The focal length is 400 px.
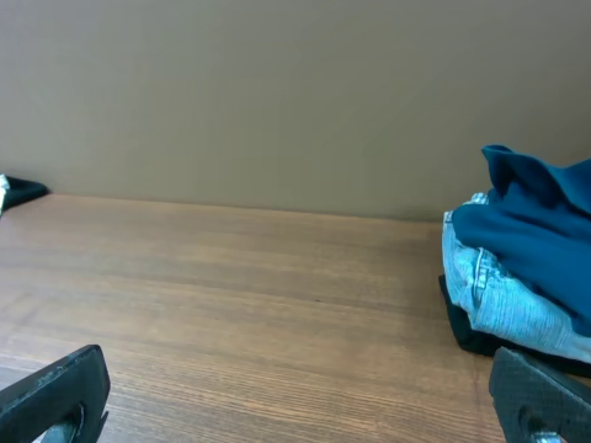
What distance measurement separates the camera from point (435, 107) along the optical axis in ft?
1.72

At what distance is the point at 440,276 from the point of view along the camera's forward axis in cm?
46.8

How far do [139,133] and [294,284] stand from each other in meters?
0.38

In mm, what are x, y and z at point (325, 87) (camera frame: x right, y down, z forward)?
(42, -184, 548)

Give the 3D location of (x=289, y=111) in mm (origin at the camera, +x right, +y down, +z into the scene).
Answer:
(-8, -159, 576)

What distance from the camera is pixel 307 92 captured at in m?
0.56

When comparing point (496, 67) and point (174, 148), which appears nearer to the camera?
point (496, 67)

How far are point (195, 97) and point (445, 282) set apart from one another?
17.17 inches

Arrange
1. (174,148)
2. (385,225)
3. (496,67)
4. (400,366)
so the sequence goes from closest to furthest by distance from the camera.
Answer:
(400,366) < (496,67) < (385,225) < (174,148)

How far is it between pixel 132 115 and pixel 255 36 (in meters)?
0.24

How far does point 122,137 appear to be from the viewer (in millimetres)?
665

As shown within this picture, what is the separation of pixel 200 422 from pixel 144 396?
56mm

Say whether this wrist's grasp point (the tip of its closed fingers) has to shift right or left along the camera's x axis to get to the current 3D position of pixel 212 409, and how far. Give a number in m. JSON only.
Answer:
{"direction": "left", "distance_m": 0.067}

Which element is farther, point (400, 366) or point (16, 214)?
point (16, 214)

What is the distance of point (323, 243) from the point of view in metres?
0.56

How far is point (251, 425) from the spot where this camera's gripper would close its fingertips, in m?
0.24

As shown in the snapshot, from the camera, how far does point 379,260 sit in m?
0.51

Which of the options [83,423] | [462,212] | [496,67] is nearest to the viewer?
[83,423]

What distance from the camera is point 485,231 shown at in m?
0.37

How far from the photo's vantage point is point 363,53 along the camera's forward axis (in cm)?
51.4

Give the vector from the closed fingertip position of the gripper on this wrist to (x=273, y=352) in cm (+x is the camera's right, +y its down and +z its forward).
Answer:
(-2.2, 8.6, 27.2)

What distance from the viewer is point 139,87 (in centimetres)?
61.5

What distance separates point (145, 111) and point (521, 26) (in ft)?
1.75

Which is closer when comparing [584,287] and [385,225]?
[584,287]

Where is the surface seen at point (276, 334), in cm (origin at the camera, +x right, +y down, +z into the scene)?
(-1.8, 11.0, 38.9)

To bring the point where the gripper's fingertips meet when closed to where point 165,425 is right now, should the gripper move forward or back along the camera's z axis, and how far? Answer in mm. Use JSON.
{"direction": "forward", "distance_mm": 206}

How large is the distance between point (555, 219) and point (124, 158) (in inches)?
24.82
